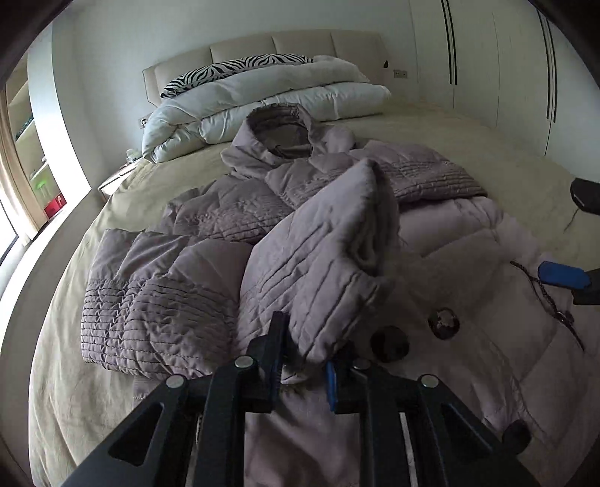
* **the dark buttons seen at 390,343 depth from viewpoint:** 14 centimetres
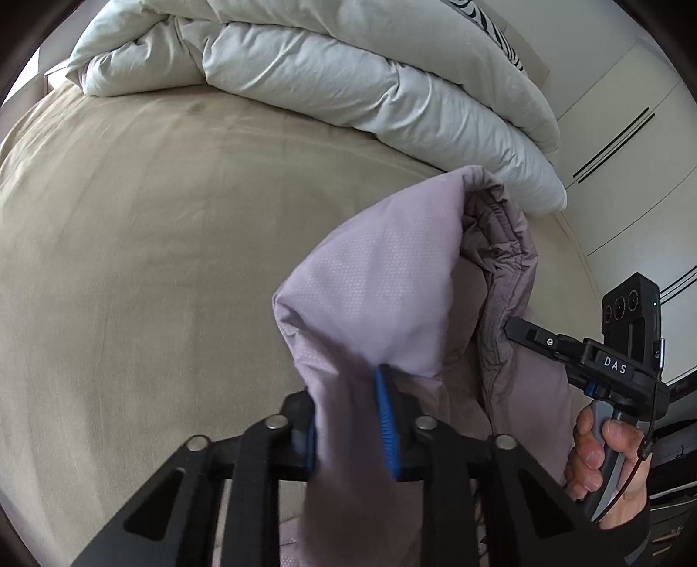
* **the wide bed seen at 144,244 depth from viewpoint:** 13 centimetres
